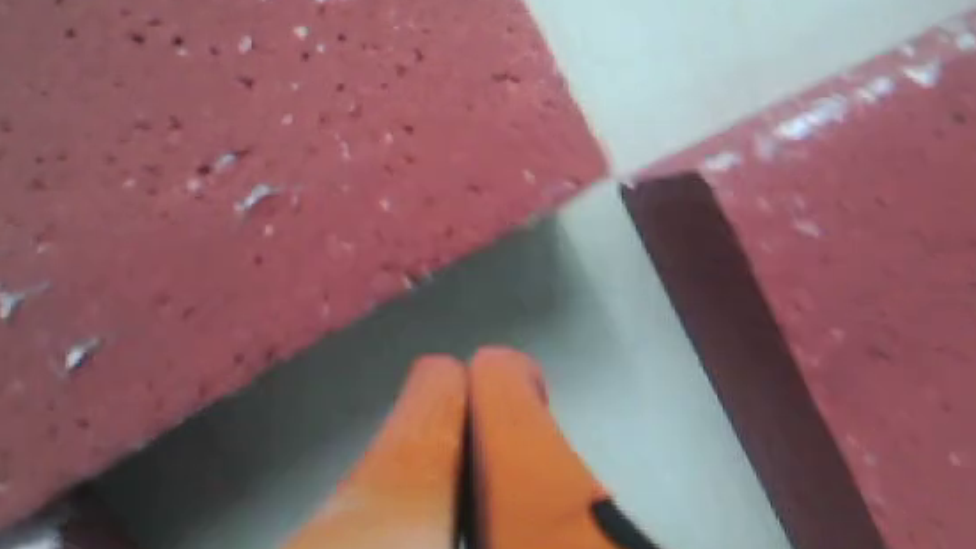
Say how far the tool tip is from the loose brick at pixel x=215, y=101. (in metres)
~0.063 metres.

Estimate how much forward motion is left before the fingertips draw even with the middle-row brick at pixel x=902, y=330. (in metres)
~0.035 metres.

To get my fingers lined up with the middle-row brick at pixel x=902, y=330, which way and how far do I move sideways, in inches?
Right 3.0 inches.

